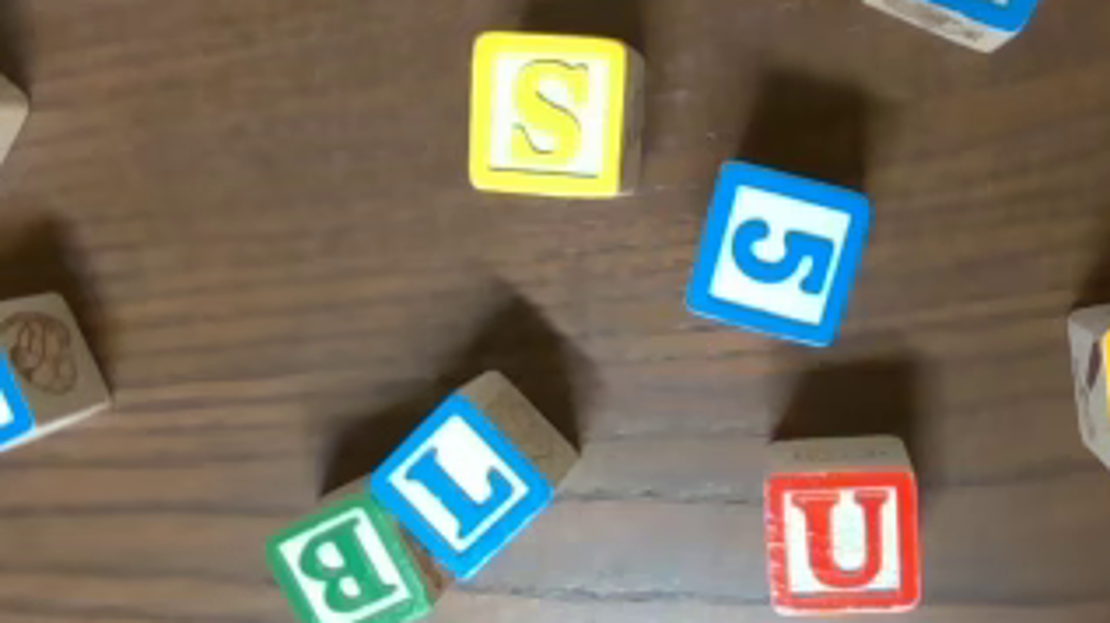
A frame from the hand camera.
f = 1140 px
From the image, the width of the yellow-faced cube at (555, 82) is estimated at 1.3 in.
